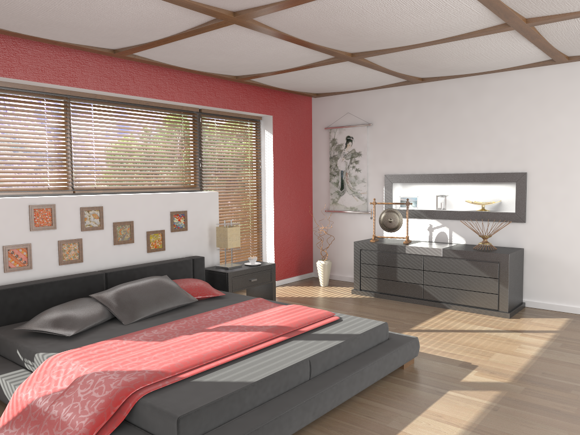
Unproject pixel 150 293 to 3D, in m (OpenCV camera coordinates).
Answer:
(-1.06, 0.58, 3.80)

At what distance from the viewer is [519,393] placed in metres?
3.06

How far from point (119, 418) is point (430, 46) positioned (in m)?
3.41

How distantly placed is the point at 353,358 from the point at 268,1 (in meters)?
2.24

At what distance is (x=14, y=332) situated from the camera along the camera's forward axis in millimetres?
3380

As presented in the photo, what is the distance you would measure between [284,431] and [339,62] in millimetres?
3210

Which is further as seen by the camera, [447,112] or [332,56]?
[447,112]

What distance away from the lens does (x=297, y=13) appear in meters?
3.18

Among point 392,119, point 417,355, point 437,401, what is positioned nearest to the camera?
point 437,401

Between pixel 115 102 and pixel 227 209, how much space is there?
5.76ft

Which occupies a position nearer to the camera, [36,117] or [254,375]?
[254,375]

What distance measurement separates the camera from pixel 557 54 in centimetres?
427

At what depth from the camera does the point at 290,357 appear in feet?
9.35

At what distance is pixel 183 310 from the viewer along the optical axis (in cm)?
390

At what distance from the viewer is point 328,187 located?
6621 mm

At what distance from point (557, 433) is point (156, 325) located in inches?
98.8

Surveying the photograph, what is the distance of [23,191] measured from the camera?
4099mm

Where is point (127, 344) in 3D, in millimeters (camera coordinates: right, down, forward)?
(-975, 760, 3017)

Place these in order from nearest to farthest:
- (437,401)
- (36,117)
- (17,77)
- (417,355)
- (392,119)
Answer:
(437,401) → (417,355) → (17,77) → (36,117) → (392,119)

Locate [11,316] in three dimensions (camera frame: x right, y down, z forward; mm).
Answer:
(-1991, 707, 3593)

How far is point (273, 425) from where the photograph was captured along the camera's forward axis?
2368 millimetres

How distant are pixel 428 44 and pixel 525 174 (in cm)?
195

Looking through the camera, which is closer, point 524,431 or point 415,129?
point 524,431
